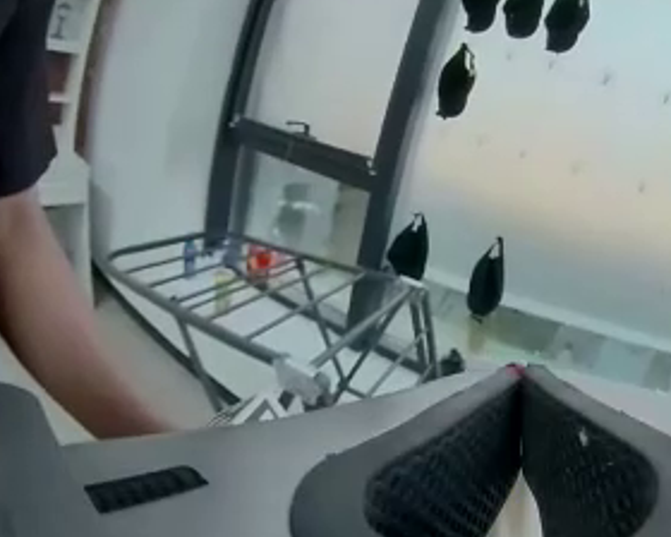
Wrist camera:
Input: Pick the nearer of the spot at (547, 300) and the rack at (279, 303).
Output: spot at (547, 300)
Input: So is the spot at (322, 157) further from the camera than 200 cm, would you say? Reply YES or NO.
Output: NO
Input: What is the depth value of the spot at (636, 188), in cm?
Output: 82.3
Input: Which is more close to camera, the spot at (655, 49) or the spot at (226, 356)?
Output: spot at (655, 49)
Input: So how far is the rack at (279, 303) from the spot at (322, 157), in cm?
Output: 70.1
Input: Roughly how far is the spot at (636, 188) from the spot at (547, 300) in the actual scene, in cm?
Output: 49.9
